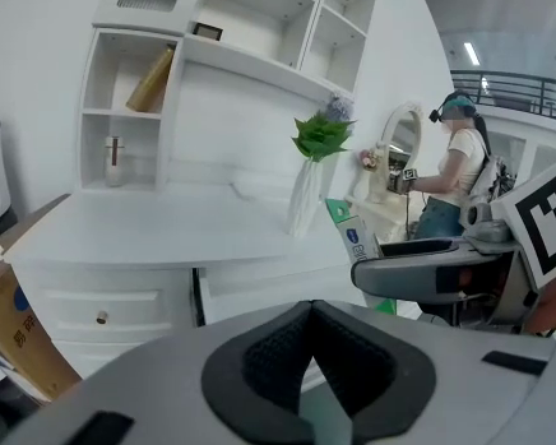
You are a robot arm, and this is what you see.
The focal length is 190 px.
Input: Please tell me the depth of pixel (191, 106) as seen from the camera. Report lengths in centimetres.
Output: 70.5cm
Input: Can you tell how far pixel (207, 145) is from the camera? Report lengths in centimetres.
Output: 80.6cm
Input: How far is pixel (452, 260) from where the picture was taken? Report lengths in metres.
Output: 0.093m
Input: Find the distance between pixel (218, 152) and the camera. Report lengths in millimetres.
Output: 837mm
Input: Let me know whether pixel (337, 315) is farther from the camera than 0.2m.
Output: No
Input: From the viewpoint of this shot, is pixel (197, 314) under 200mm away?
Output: No
